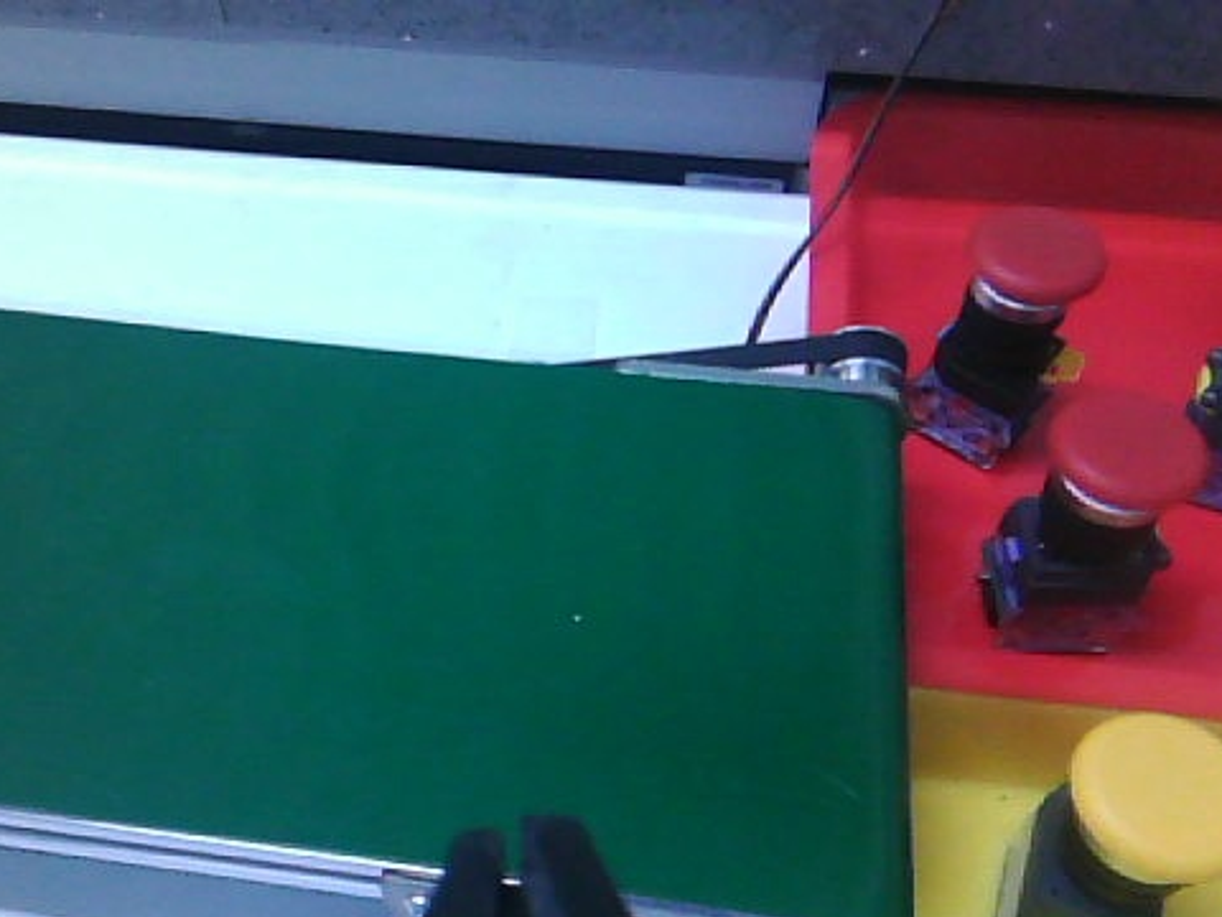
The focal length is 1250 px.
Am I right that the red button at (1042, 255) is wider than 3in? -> No.
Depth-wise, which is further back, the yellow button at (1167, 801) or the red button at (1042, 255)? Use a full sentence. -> Of the pair the yellow button at (1167, 801) and the red button at (1042, 255), the one farther out is the red button.
